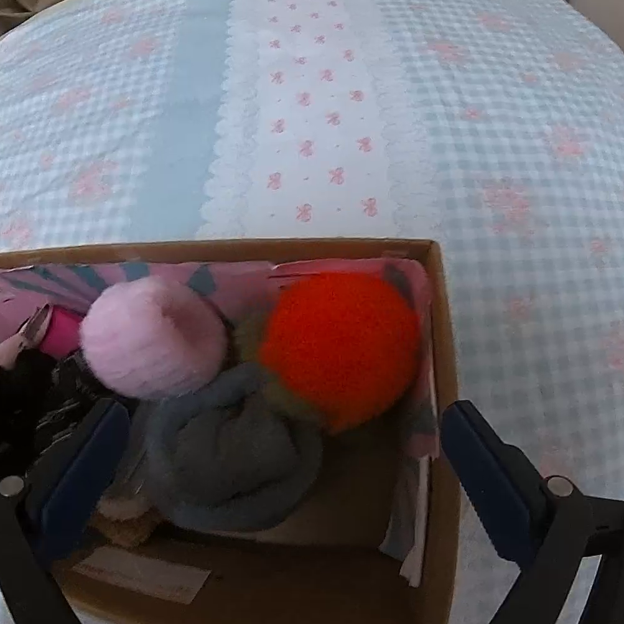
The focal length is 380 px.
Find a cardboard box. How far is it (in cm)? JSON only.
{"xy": [268, 601], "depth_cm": 13.4}
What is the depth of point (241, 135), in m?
0.30
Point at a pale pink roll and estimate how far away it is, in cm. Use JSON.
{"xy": [150, 337], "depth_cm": 15.7}
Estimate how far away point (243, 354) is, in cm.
18.1
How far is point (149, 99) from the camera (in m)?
0.34
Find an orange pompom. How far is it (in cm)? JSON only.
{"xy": [341, 339], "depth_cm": 15.6}
